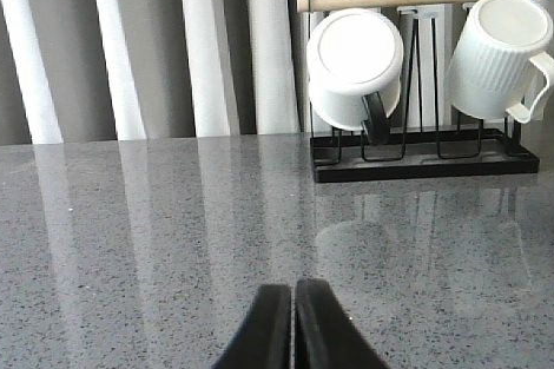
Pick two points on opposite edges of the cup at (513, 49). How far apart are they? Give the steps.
Actual size ≈ 11.4 cm
Edges: (487, 119), (532, 2)
Size in pixels = √((532 − 487)² + (119 − 2)²) = 125 px
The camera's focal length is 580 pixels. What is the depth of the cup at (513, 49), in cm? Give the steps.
Distance from the camera = focal length × actual size ÷ size in pixels = 580 × 11.4 ÷ 125 = 52.9 cm
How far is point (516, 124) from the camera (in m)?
0.601
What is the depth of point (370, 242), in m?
0.442
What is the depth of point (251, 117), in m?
0.792
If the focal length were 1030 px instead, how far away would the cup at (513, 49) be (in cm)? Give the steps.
Distance from the camera = focal length × actual size ÷ size in pixels = 1030 × 11.4 ÷ 125 = 93.9 cm
